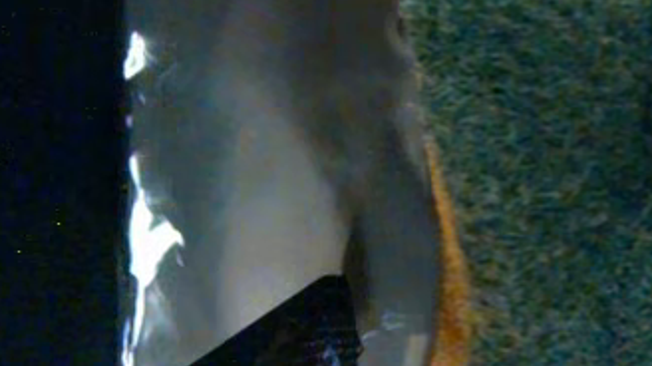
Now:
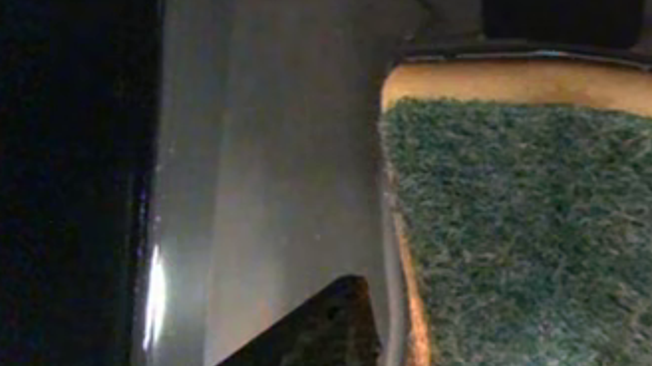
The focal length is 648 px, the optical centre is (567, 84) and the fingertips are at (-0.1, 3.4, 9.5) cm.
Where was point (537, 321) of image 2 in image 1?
[611, 279]
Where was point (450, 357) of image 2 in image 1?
[500, 329]
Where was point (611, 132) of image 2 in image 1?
out of view
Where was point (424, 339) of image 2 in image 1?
[465, 300]
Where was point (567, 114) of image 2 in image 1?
out of view
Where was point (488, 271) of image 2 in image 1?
[552, 215]
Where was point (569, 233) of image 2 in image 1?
out of view
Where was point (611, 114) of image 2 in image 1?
out of view
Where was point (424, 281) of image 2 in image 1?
[465, 228]
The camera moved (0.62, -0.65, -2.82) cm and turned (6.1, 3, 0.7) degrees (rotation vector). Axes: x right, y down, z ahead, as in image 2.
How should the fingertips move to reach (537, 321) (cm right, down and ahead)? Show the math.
Same point in image 1: (611, 279)
Lens distortion: small
Corrected for the turn = (611, 279) rotated by (-6.1, -3, -0.7) degrees = (581, 356)
Disparity in x = 581 − 537 = 44 px
Pixels from centre = 581 − 567 = 14 px
Depth = (focal length × move right − pixels from centre × move ahead) ÷ disparity = (648 × 0.62 − 14 × (-2.82)) ÷ 44 = (401.76 − (-39.48)) ÷ 44 = 441.24 ÷ 44 = 10.0 cm
Right of the camera = (x − centre x) × depth ÷ focal length = (537 − 567) × 10.0 ÷ 648 = -0.5 cm
Down from the camera = (y − centre y) × depth ÷ focal length = (321 − 84) × 10.0 ÷ 648 = 3.7 cm
Offset = (right, down, depth) − fingertips = (-0.5, 3.7, 10.0) − (-0.1, 3.4, 9.5) = (-0.4, 0.3, 0.5) cm
Between the fingers? yes
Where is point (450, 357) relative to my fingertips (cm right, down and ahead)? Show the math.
Same point in image 1: (500, 329)
Lens distortion: small
Corrected for the turn = (500, 329) rotated by (-6.1, -3, -0.7) degrees = (465, 415)
Disparity in y = 415 − 357 = 58 px
Pixels from centre = 415 − 84 = 331 px
Depth = (focal length × move down − pixels from centre × move ahead) ÷ disparity = (648 × (-0.65) − 331 × (-2.82)) ÷ 58 = (-421.2 − (-933.42)) ÷ 58 = 512.22 ÷ 58 = 8.8 cm
Right of the camera = (x − centre x) × depth ÷ focal length = (450 − 567) × 8.8 ÷ 648 = -1.6 cm
Down from the camera = (y − centre y) × depth ÷ focal length = (357 − 84) × 8.8 ÷ 648 = 3.7 cm
Offset = (right, down, depth) − fingertips = (-1.6, 3.7, 8.8) − (-0.1, 3.4, 9.5) = (-1.5, 0.3, -0.7) cm
Between the fingers? yes
